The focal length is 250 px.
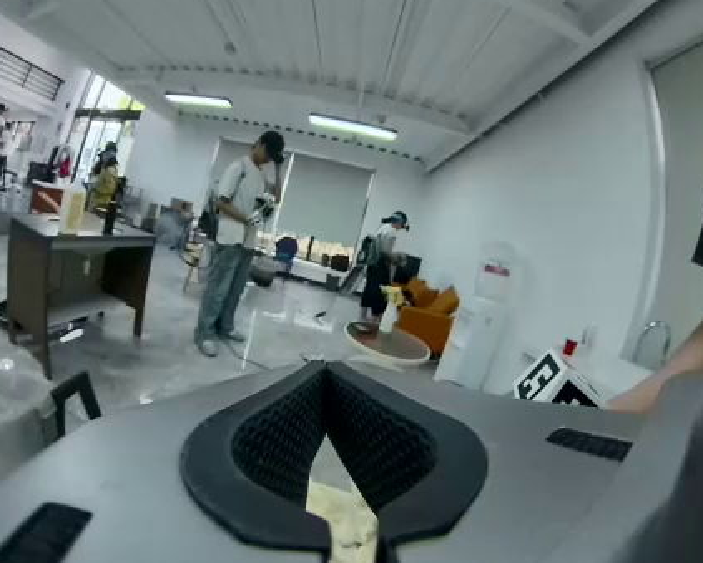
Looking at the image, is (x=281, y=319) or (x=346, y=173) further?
(x=346, y=173)

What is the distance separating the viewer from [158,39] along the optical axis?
1599 mm

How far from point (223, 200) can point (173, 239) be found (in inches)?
142.88

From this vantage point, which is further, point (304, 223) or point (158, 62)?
point (304, 223)

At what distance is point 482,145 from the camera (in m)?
2.76

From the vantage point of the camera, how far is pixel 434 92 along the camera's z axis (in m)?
2.32

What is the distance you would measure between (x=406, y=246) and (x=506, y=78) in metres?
3.08

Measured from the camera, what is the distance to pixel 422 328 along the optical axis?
2.65 metres

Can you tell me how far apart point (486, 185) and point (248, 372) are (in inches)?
118.48

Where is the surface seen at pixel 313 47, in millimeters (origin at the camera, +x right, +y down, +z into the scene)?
(-330, -2363, 1867)

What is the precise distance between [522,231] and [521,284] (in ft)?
1.53

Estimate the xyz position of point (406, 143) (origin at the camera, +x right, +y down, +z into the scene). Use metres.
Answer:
(0.988, -2.315, 3.868)

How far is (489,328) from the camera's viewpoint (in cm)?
193.4

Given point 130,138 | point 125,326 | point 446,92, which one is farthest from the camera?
point 130,138

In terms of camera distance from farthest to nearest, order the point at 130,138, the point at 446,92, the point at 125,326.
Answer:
1. the point at 130,138
2. the point at 446,92
3. the point at 125,326

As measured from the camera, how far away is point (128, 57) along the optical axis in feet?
6.10

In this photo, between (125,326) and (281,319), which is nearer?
(125,326)

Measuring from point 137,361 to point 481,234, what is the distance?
3223 millimetres

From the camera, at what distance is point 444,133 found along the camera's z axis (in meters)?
3.22

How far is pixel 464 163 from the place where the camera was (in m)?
3.23

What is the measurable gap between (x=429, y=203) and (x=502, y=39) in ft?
10.20

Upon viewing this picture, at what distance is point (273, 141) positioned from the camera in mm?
1459

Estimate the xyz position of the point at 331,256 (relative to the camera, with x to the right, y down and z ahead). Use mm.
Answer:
(-357, -449, 4545)
